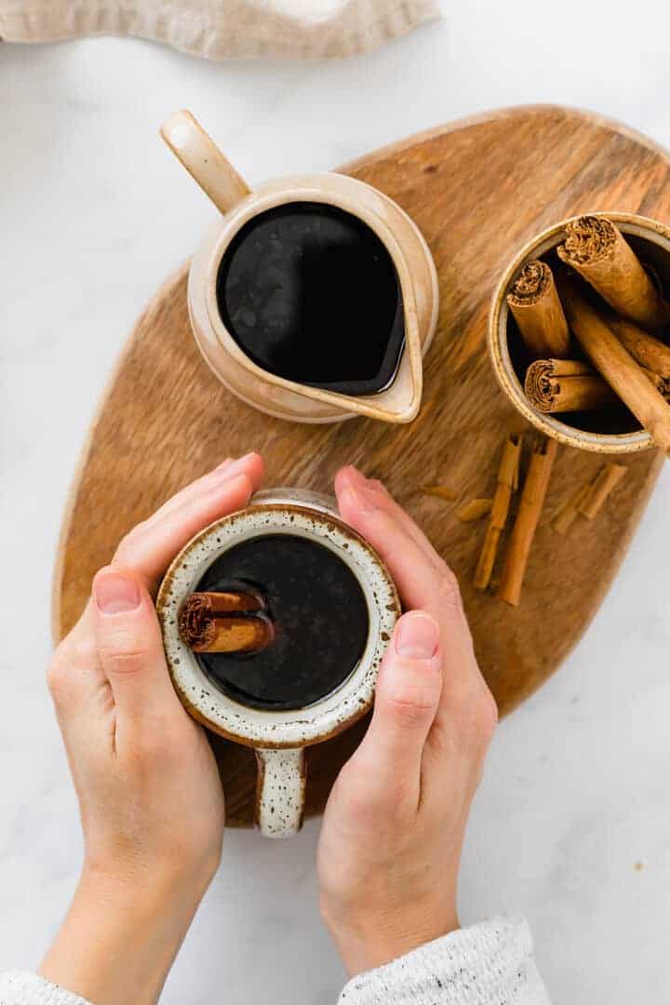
Find the depth of the small ceramic cup at (x=271, y=724). Tell me briefly.
Answer: 53.3 cm, roughly.
Find the depth of the cinnamon stick on board at (x=527, y=524). Tell me briefly.
Answer: 58.1 cm, roughly.
Find the depth of point (x=250, y=111). Tell me briefly.
Answer: 63.1 cm, roughly.
Find the depth of point (x=154, y=230). Tell me briefly.
Answer: 63.5 cm, roughly.
Find the depth of point (x=243, y=543). Tell me briefly.
Answer: 54.2 cm, roughly.
Find the depth of point (x=140, y=59). Tell me briefly.
Answer: 63.1 cm, roughly.
What's the straight distance from the small ceramic cup at (x=271, y=724) over to point (x=154, y=230)? Tell me briefly.
Answer: ~22.2 cm
